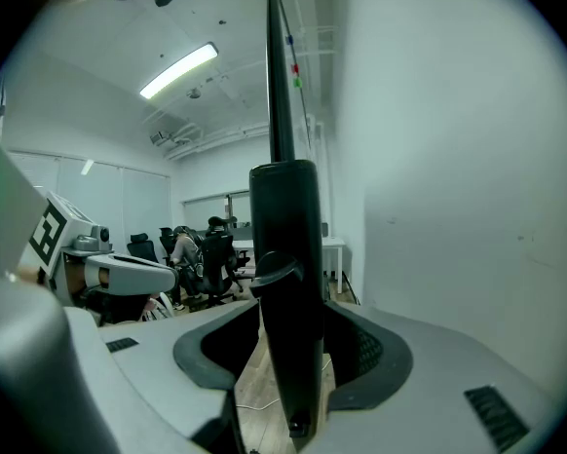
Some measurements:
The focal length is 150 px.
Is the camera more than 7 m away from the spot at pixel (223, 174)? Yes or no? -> No
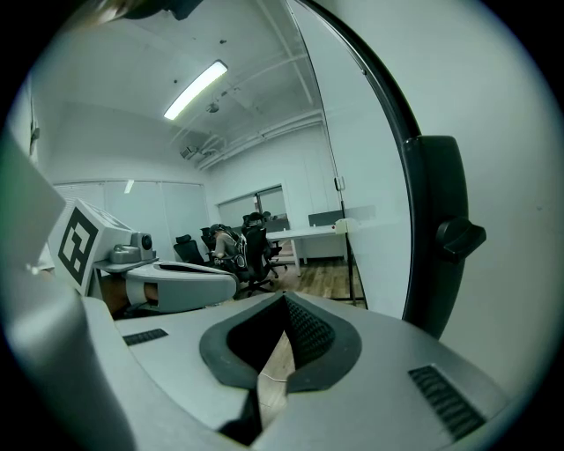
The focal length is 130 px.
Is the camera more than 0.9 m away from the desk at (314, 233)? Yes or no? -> Yes
